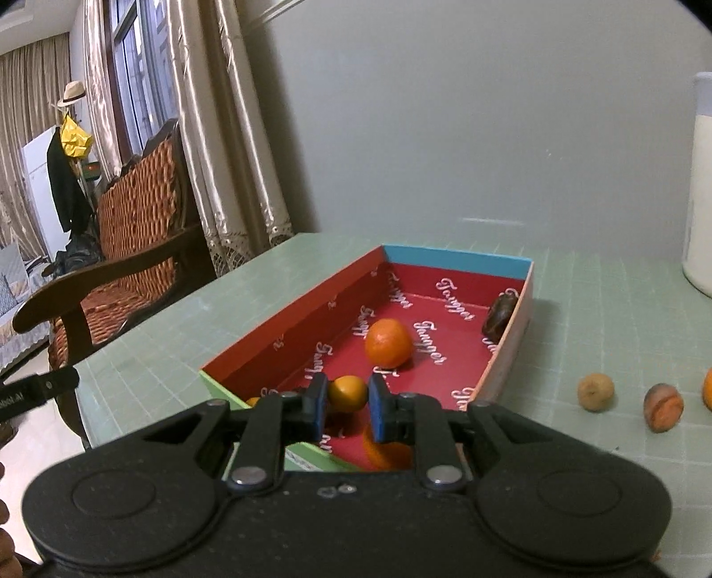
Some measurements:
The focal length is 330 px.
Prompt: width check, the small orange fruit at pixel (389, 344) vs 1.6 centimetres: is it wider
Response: yes

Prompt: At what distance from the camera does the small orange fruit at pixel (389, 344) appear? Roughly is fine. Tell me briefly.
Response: That's 25 centimetres.

